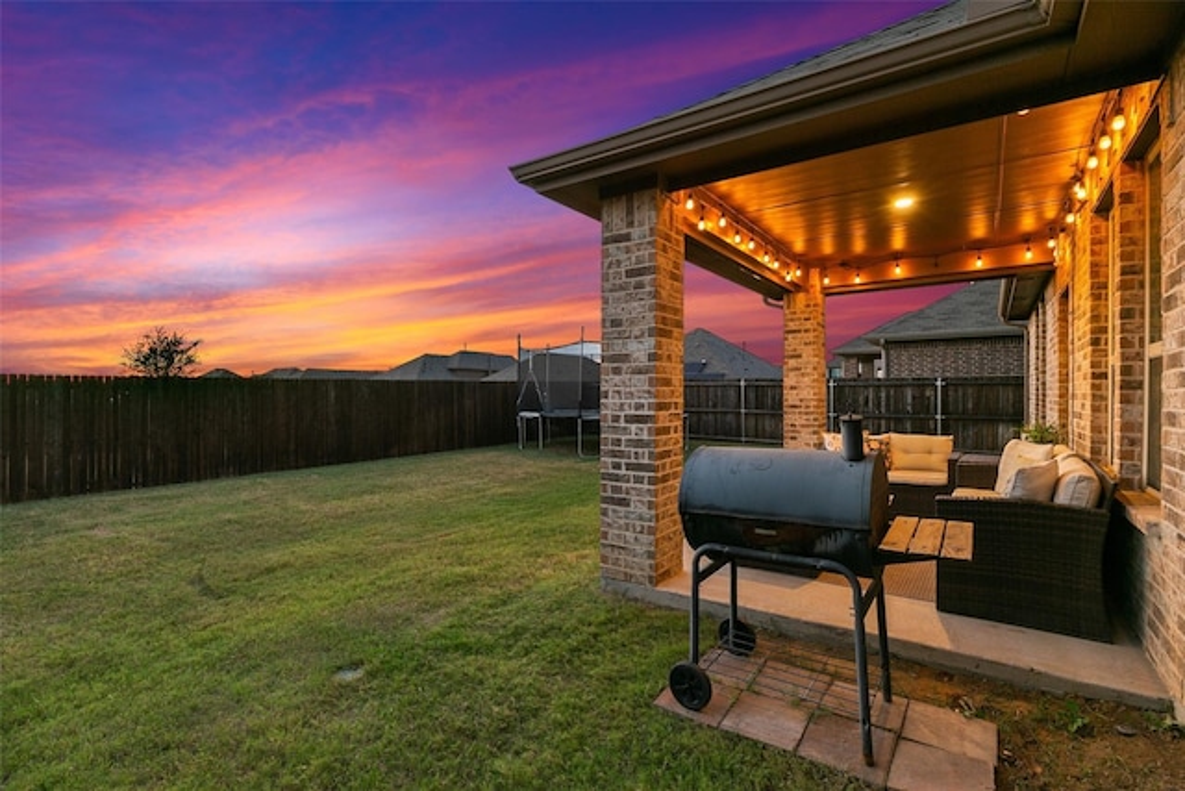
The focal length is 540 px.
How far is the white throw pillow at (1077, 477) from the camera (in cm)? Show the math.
Edge pixels: (1074, 453), (1074, 507)
Actual size ≈ 28.4 cm
Apparent size = 507 − 453 = 54 px
Depth = focal length × actual size ÷ apparent size = 540 × 28.4 ÷ 54 = 284.0 cm
